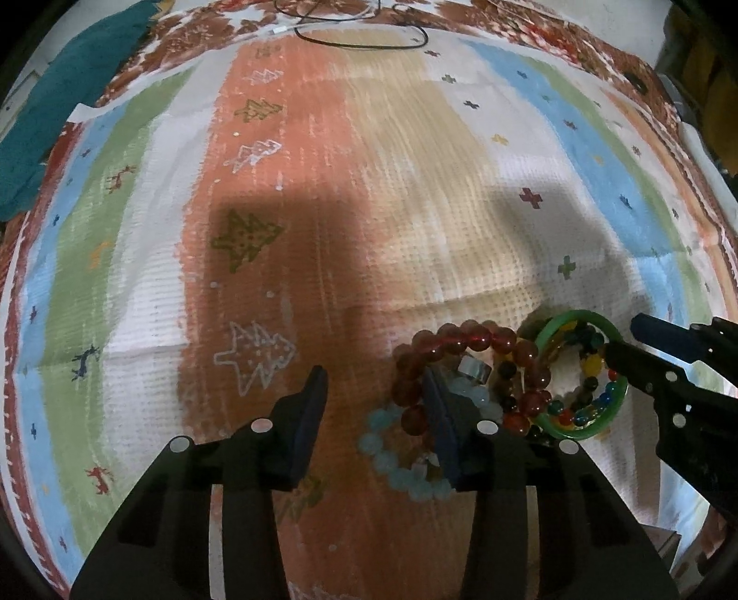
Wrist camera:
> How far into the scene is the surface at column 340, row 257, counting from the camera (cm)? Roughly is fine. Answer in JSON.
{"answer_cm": 15}
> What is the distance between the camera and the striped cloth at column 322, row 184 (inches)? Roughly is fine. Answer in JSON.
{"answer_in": 6}
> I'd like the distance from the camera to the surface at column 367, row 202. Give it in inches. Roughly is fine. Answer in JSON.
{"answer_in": 6}
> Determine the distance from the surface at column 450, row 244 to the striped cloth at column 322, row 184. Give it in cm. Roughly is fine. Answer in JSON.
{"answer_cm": 8}
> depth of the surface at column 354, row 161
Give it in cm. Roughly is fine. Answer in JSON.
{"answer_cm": 17}
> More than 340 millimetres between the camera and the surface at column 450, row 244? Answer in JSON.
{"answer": false}
